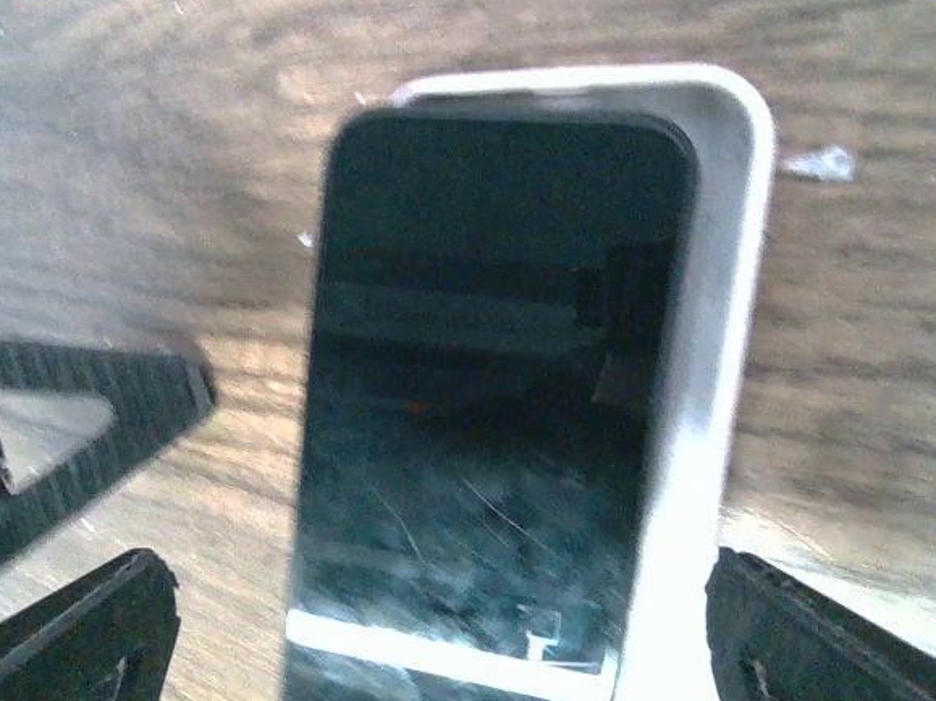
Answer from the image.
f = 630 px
How far is the phone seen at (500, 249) beyond where the jaws currently end, along the gripper axis? Round it.
Along the gripper's pointing direction, the phone lies ahead of the fingertips by 0.04 meters.
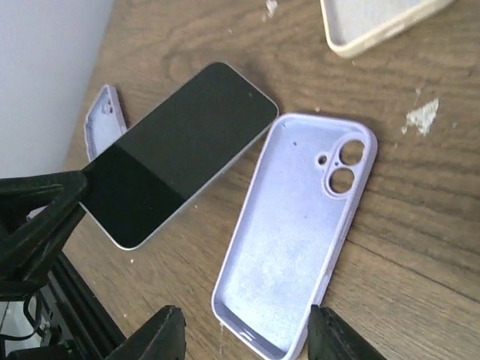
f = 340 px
How far is the phone seen at (200, 130) beyond where the jaws currently end, along the gripper axis? Round it.
Along the gripper's pointing direction, the phone seen at (200, 130) lies ahead of the fingertips by 0.16 meters.
